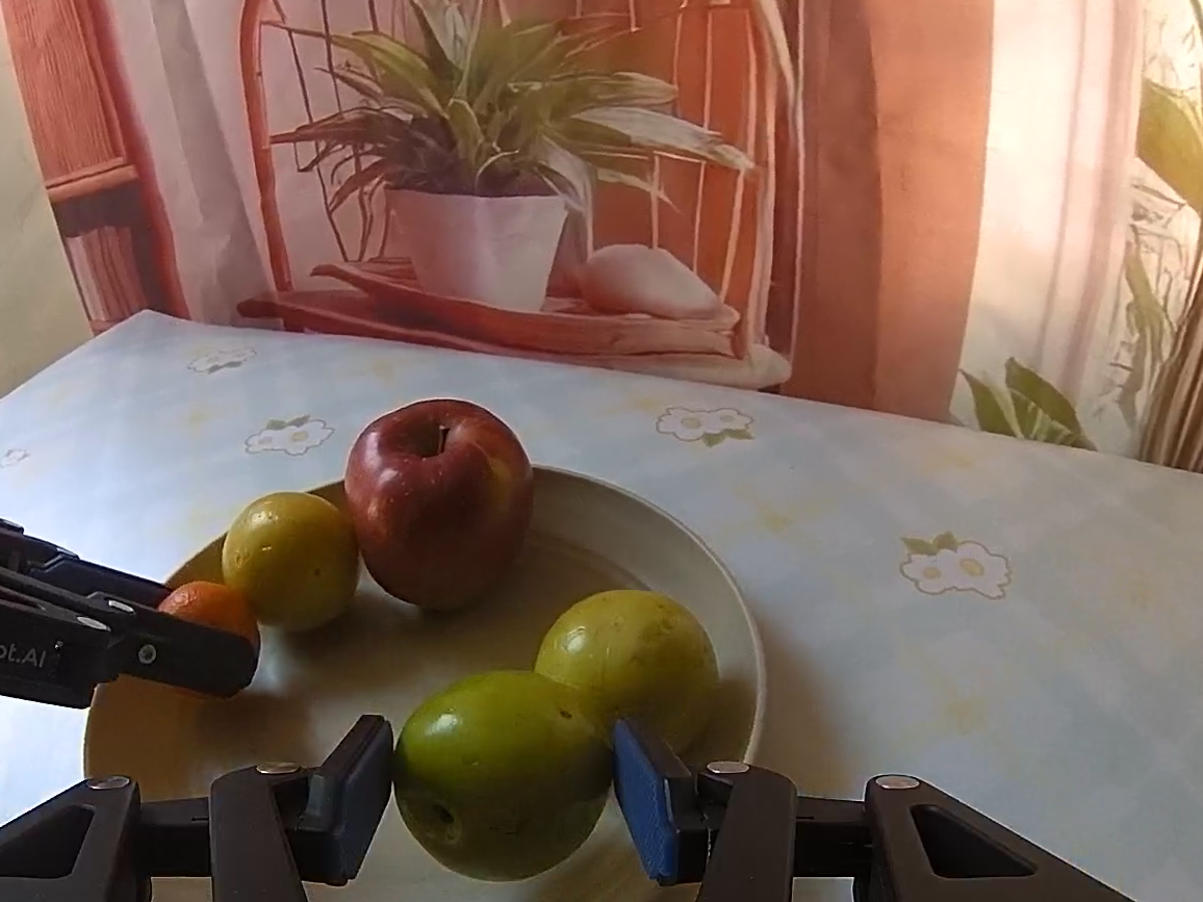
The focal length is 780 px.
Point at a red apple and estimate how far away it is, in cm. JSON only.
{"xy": [437, 479], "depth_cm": 22.8}
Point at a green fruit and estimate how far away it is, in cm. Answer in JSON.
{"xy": [501, 766], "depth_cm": 12.8}
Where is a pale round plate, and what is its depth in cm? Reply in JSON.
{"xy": [593, 535], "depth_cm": 26.4}
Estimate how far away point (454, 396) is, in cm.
39.2
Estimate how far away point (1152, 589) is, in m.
0.226
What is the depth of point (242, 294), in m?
0.638
